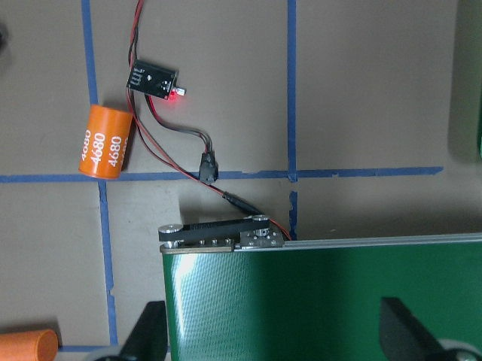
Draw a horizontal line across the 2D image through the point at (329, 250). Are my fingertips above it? no
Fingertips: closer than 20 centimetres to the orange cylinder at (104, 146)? no
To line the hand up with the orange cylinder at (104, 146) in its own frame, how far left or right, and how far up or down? 17.4 centimetres left / 7.1 centimetres up
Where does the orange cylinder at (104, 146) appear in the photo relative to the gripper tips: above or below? above
